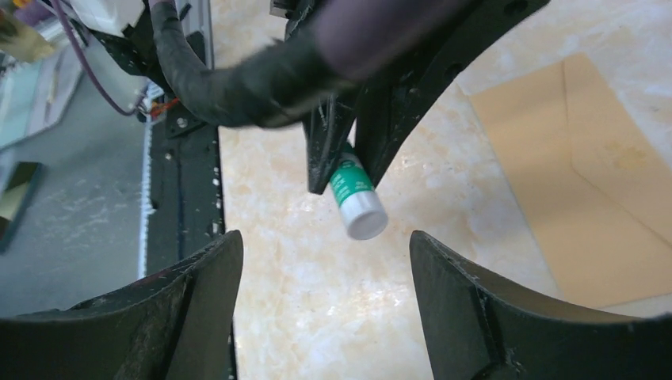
### With 8.1 centimeters more along my pointing direction, would I still be short of the envelope?
[A] Yes
[B] No
A

### Tell me which way, left or right, the TCP should go for the envelope.
[A] right
[B] left
A

### Robot, is the small white cap under 4 centimeters from your finger tips?
[A] Yes
[B] No
A

